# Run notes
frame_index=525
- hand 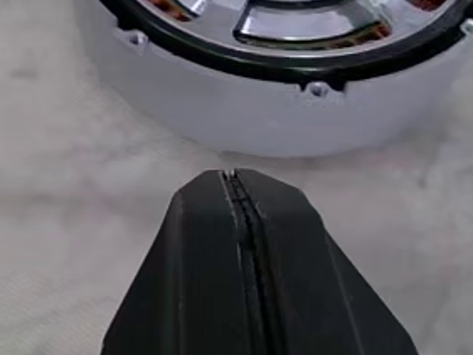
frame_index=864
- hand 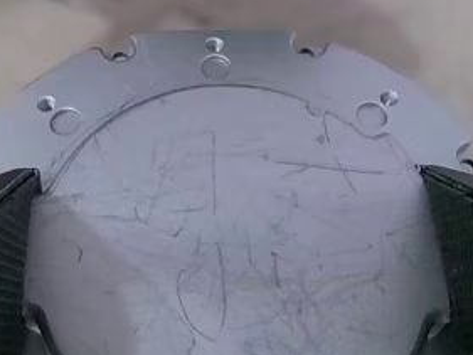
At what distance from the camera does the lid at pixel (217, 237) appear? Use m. 0.100 metres.
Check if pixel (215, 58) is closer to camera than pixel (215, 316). No.
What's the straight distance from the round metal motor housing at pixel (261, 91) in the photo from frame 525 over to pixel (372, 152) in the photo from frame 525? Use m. 0.039 metres.
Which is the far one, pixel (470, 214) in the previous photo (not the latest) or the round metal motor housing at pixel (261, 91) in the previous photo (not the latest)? Pixel (470, 214) in the previous photo (not the latest).
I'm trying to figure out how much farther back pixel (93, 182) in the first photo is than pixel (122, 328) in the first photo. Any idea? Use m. 0.073 metres.
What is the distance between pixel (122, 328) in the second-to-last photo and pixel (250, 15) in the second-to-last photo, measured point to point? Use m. 0.082 metres.
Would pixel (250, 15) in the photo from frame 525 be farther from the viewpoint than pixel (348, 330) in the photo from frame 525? Yes.
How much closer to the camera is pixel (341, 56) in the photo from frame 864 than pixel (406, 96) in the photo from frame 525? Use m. 0.021 metres.
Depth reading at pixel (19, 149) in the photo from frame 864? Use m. 0.106 metres.
